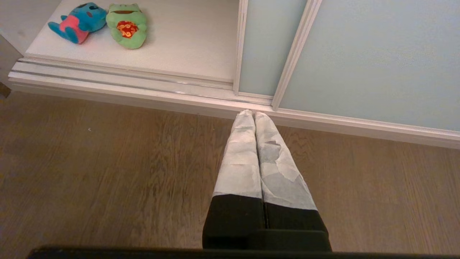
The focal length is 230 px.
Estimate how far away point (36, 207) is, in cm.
67.6
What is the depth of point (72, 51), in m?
0.824
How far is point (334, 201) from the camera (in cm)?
73.9
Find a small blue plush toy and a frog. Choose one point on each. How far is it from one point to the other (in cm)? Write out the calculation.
Small blue plush toy: pixel (85, 20), depth ~ 79.3 cm
Frog: pixel (127, 19), depth ~ 80.6 cm
Gap across the image ~ 14.1 cm
Depth gap = 80.6 - 79.3 = 1.3 cm
Straight-line distance = sqrt(gap across the image**2 + depth gap**2) = sqrt(14.1**2 + 1.3**2) = 14.2 cm
